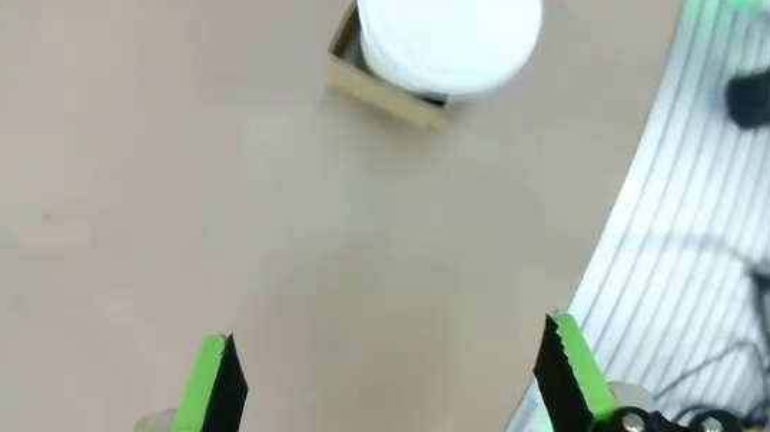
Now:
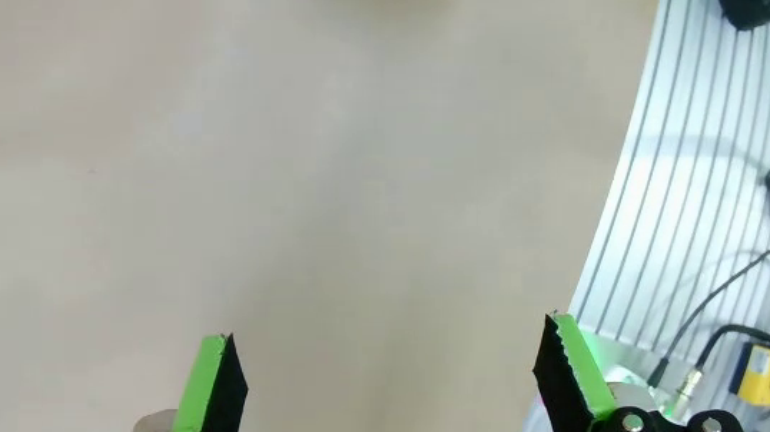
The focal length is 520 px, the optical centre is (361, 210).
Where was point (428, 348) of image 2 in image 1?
[404, 409]
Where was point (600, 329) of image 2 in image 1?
hidden
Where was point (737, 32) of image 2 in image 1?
[740, 132]
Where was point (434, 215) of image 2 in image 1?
[418, 306]
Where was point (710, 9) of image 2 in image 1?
[715, 109]
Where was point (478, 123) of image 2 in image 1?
[463, 235]
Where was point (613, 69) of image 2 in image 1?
[590, 190]
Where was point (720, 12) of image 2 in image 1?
[725, 112]
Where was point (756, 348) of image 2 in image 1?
hidden
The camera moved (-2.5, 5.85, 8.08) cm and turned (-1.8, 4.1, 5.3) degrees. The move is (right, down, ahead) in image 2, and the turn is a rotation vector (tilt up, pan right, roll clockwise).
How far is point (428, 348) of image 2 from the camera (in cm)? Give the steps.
Same point in image 1: (404, 409)
Lens distortion: too large to triangulate
Depth ≈ 34.5 cm
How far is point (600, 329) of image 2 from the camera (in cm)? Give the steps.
Same point in image 1: hidden, so can't triangulate
Depth ≈ 50.7 cm
